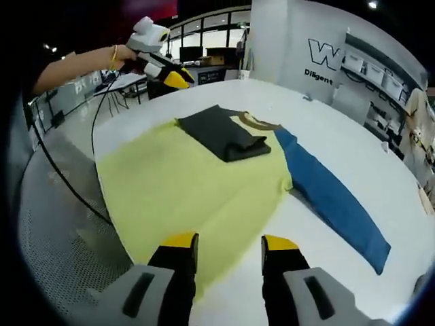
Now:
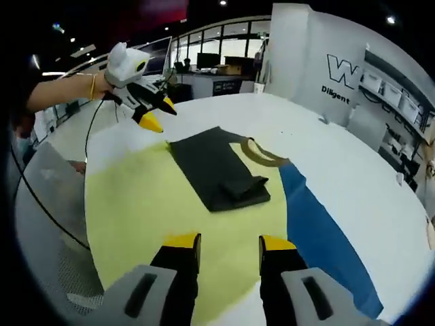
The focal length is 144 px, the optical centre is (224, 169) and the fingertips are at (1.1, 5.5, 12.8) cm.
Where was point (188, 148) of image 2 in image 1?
[195, 121]
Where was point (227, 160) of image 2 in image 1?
[229, 127]
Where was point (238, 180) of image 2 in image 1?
[241, 139]
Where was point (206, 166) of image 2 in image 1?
[214, 132]
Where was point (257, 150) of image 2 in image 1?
[254, 120]
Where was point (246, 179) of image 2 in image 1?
[248, 138]
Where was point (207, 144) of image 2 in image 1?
[210, 117]
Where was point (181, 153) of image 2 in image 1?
[189, 125]
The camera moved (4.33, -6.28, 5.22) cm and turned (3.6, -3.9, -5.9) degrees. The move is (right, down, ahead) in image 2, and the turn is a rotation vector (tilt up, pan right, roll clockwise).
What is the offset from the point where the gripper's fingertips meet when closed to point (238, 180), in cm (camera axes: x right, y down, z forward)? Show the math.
Same point in image 1: (241, 139)
Lens distortion: small
Corrected for the turn = (241, 139) rotated by (-3.6, 3.9, 5.9) degrees = (253, 150)
Shift in y = 150 - 180 = -30 px
Pixels from centre = 150 - 169 = -19 px
Depth = (focal length * move down - pixels from centre * move ahead) / shift = (144 * (-6.28) - (-19) * 5.22) / (-30) = (-904.32 - (-99.18)) / (-30) = -805.14 / (-30) = 26.8 cm
Right of the camera ≈ 2.5 cm
Down from the camera ≈ 2.2 cm
Offset = (right, down, depth) - fingertips = (2.5, 2.2, 26.8) - (1.1, 5.5, 12.8) = (1.4, -3.3, 14.0) cm
Between the fingers? no
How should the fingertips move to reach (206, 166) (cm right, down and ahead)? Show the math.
Same point in image 1: (214, 132)
Lens distortion: small
Corrected for the turn = (214, 132) rotated by (-3.6, 3.9, 5.9) degrees = (227, 141)
Shift in y = 141 - 166 = -25 px
Pixels from centre = 141 - 169 = -28 px
Depth = (focal length * move down - pixels from centre * move ahead) / shift = (144 * (-6.28) - (-28) * 5.22) / (-25) = (-904.32 - (-146.16)) / (-25) = -758.16 / (-25) = 30.3 cm
Right of the camera = (x - centre x) * depth / focal length = (206 - 224) * 30.3 / 144 = -3.8 cm
Down from the camera = (y - centre y) * depth / focal length = (166 - 169) * 30.3 / 144 = -0.6 cm
Offset = (right, down, depth) - fingertips = (-3.8, -0.6, 30.3) - (1.1, 5.5, 12.8) = (-4.9, -6.1, 17.5) cm
Between the fingers? no
